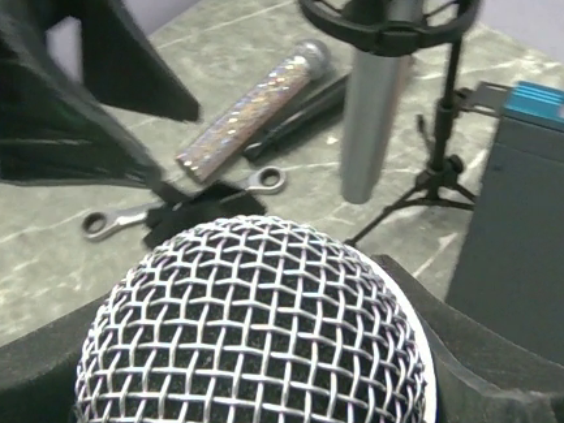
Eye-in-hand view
Question: Camera-wise, the surface at column 108, row 119 or the surface at column 65, row 216, which is closer?
Answer: surface at column 108, row 119

Question: Depth of the surface at column 487, row 245 minus depth of the surface at column 394, row 8 in centimetres? Number only.
Answer: 4.5

Question: From the camera, how far is the surface at column 31, row 14 in centimetres? Number only.
Answer: 26.8

Question: Along the viewing direction, how far away is the surface at column 225, row 61 in centimetres? Number only.
Answer: 74.8

Question: How far away from the viewer does the surface at column 327, row 124 sit in centimetres? Number only.
Answer: 66.4

